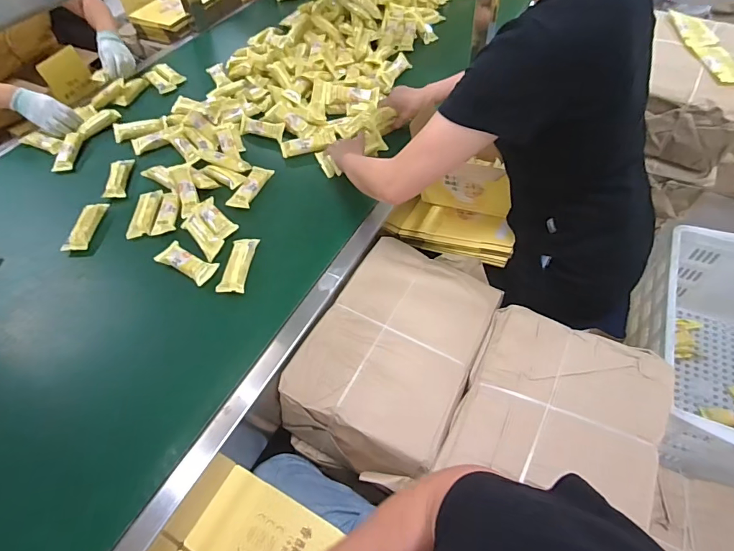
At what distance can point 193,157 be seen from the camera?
1005 mm

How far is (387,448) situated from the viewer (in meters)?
0.643

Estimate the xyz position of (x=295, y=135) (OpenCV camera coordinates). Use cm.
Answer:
(-17.8, -35.0, 105.7)

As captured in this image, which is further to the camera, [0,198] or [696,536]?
[0,198]

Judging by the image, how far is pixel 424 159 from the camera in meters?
0.634

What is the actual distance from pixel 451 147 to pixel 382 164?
0.404 ft

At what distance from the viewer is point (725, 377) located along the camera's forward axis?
1146 mm

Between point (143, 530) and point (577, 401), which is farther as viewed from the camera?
point (577, 401)

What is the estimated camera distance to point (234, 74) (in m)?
1.226

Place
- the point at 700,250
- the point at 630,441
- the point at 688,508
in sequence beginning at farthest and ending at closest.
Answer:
the point at 700,250, the point at 688,508, the point at 630,441

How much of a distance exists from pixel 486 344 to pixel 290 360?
0.329 m

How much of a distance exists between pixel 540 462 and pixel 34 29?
161.9 centimetres

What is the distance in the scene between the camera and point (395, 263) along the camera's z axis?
80.2 cm

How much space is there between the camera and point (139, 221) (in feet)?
2.913

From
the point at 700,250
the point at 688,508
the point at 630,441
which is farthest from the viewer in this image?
the point at 700,250

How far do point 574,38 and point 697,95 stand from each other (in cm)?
53.6

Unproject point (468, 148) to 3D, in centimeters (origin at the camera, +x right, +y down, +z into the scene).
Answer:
(14.7, -18.4, 61.1)

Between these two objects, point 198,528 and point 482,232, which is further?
point 482,232

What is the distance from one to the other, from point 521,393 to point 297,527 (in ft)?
1.257

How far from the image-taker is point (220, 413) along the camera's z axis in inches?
25.21

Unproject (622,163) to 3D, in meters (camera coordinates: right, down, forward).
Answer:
(0.417, -0.182, 0.689)

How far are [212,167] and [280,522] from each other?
0.752 m

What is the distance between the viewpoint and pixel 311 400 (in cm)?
66.5
